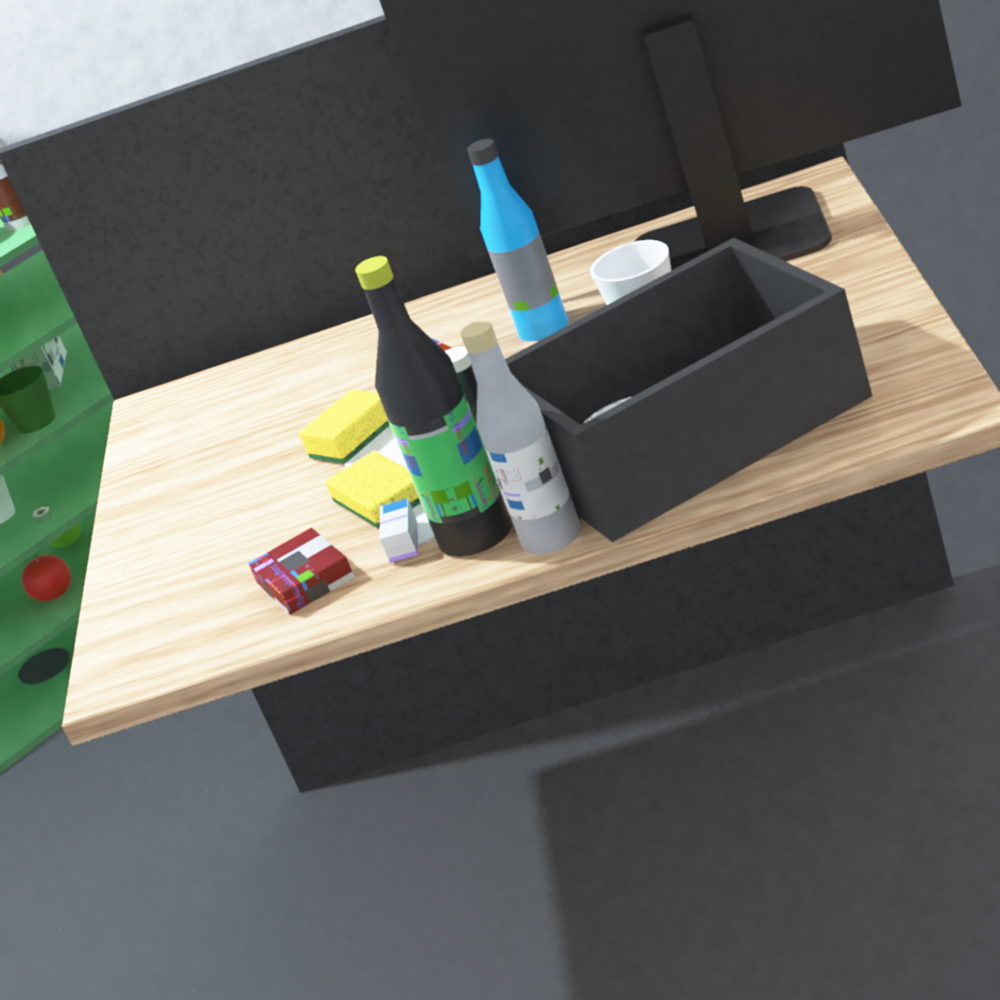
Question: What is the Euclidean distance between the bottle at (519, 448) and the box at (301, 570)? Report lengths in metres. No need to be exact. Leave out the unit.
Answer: 0.3

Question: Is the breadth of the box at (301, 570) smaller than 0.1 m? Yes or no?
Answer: yes

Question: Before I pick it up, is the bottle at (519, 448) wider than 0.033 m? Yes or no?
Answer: yes

